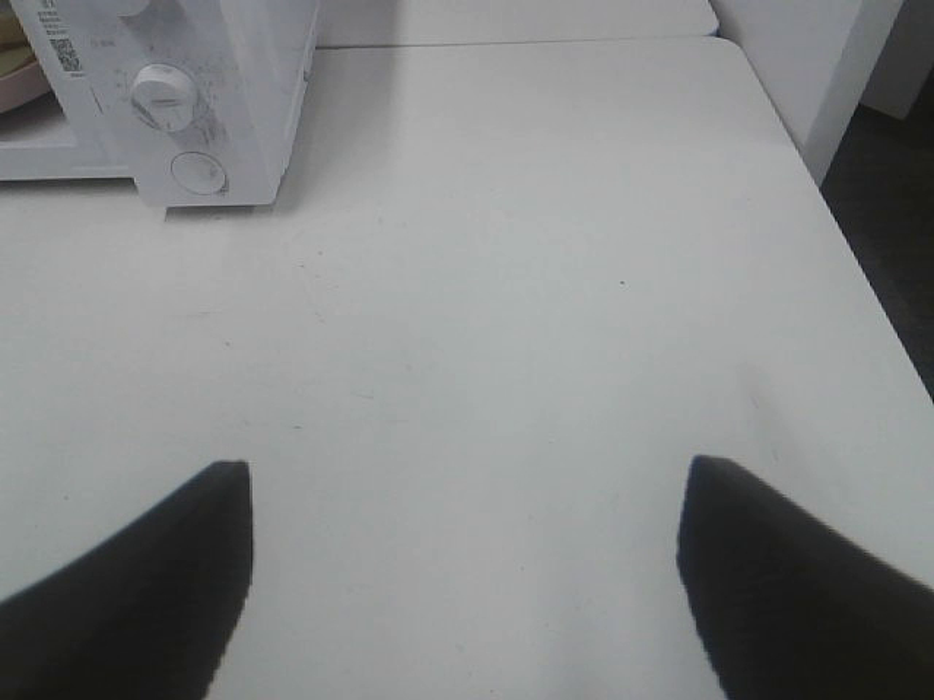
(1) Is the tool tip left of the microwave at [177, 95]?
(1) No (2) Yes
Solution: 1
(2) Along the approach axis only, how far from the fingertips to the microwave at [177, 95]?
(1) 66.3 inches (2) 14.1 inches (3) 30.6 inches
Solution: 2
